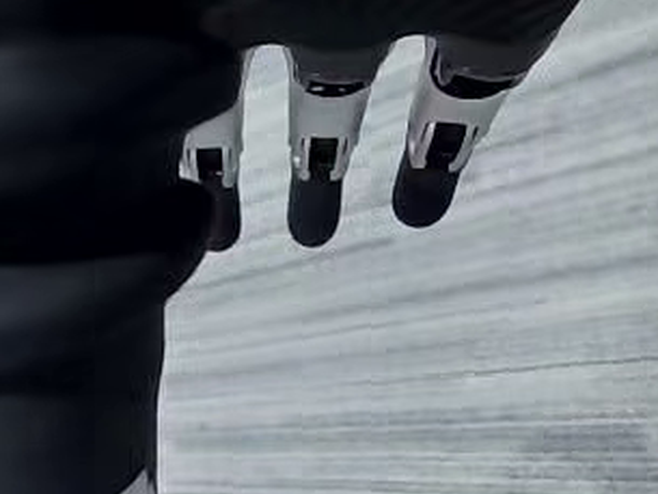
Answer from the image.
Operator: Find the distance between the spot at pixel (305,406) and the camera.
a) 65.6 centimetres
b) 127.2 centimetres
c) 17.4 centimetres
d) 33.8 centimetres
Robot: a)
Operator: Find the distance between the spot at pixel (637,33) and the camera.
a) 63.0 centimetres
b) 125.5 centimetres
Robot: a)
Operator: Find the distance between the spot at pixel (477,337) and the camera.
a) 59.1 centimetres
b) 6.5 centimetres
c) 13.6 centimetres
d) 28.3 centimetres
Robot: a)
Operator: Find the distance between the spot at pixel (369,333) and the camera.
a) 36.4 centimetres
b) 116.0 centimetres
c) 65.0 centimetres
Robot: c)
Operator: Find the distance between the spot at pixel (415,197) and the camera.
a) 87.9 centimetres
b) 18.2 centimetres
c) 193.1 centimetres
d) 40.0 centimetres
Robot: b)
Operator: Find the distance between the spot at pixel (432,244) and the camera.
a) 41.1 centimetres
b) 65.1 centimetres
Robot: b)
